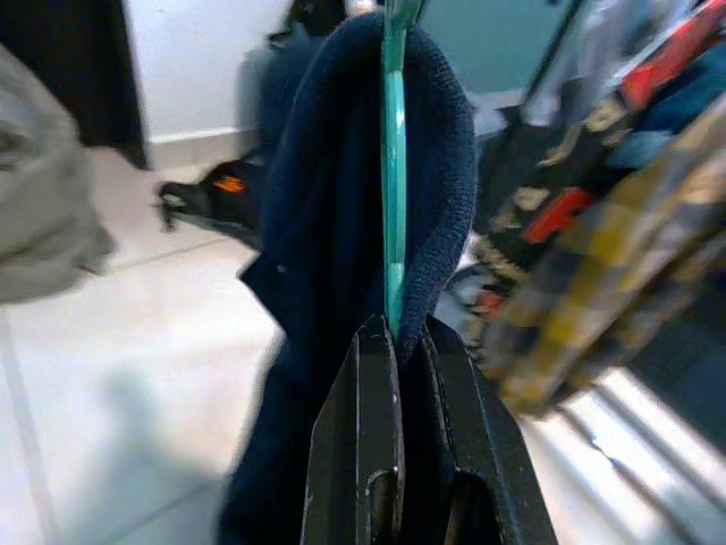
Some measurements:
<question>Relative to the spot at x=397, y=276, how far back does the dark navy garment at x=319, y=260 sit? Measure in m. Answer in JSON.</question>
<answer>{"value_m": 0.051}</answer>
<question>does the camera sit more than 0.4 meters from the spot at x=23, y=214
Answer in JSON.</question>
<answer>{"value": true}</answer>
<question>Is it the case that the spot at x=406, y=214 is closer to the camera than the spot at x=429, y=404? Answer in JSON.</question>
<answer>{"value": false}</answer>
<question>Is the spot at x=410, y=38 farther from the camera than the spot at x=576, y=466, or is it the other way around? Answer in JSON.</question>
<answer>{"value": "spot at x=576, y=466"}</answer>
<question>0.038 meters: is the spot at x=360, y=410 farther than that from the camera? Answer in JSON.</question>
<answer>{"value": true}</answer>
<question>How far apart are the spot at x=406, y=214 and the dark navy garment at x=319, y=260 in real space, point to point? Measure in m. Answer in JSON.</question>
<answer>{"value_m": 0.048}</answer>
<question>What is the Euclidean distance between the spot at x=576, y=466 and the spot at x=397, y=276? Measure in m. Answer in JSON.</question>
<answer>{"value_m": 0.981}</answer>
